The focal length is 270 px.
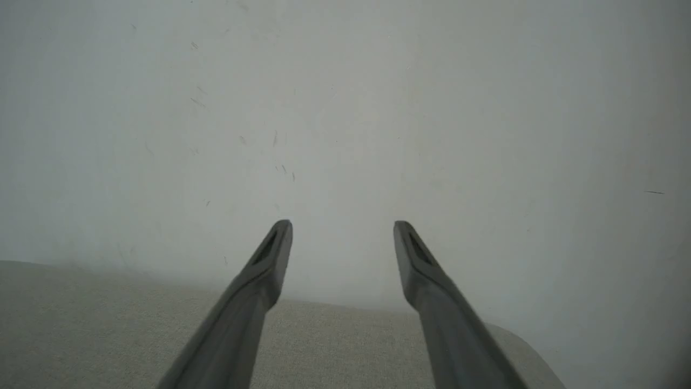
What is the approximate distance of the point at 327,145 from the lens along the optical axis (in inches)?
18.17

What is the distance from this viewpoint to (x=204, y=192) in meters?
0.520

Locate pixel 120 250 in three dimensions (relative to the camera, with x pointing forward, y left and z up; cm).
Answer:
(59.5, 51.1, -13.1)

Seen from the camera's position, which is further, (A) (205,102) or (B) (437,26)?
(A) (205,102)

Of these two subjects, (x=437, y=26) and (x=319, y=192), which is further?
(x=319, y=192)

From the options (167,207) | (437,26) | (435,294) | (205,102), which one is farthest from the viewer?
(167,207)

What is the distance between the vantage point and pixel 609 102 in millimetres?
391

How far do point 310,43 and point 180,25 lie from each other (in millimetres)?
221

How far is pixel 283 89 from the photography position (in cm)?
44.0

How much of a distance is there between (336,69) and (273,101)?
0.117 metres

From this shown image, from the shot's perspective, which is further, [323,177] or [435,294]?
[323,177]

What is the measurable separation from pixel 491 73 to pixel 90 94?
27.81 inches

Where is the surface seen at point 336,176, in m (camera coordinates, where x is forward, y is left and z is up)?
(0.477, 0.013, 0.030)

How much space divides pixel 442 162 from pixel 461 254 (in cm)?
18.0

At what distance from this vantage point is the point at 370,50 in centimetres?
40.8

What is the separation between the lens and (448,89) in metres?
0.412

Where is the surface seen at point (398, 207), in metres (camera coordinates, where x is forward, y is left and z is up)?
(0.482, -0.099, -0.026)

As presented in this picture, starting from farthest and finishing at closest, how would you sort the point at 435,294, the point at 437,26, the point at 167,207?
the point at 167,207
the point at 437,26
the point at 435,294

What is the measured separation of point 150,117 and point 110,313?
333mm

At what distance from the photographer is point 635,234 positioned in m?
0.445

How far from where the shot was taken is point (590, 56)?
1.235 ft

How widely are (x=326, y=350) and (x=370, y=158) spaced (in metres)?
0.295

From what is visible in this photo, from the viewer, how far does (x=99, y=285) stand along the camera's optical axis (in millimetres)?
417
